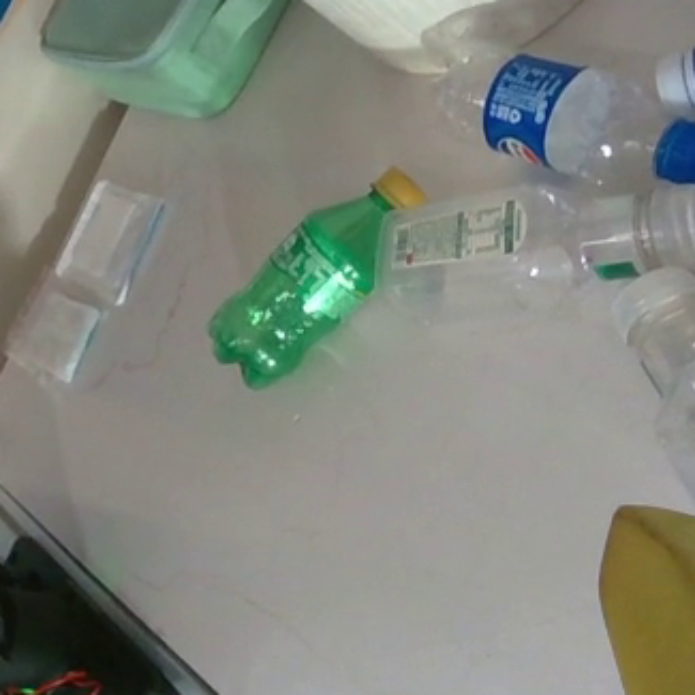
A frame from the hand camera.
1. How big is the sideways gap from the hand to the blue cap at (689, 146), and which way? Round it.
Approximately 8 inches right.
2. How much more forward travel do the fingers need to be level with the yellow cap at (394, 184)? Round it.
16 inches forward.
3. Determine if the end effector, advanced 7 inches along its pointing direction, would still be short of the blue cap at (689, 146). Yes or no?
Yes.
